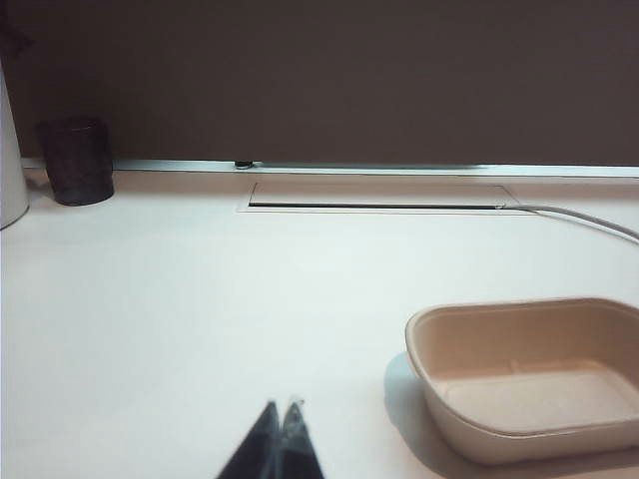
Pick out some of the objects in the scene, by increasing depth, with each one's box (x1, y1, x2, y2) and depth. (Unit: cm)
1. beige plastic tray: [406, 298, 639, 464]; 32.4 cm
2. white cylindrical container: [0, 68, 28, 229]; 53.3 cm
3. black cup: [35, 117, 114, 206]; 55.7 cm

